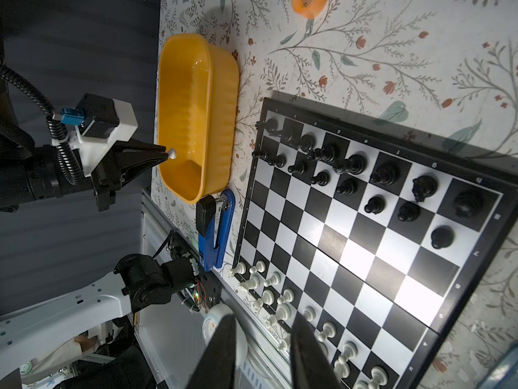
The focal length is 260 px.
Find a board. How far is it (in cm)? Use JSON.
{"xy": [362, 269], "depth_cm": 27.6}
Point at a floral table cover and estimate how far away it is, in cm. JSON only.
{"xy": [491, 54], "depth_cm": 19.9}
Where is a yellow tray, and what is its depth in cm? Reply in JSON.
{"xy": [199, 70], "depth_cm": 48.0}
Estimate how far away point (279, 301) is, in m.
0.34
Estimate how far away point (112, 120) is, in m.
0.26
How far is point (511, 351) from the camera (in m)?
0.16
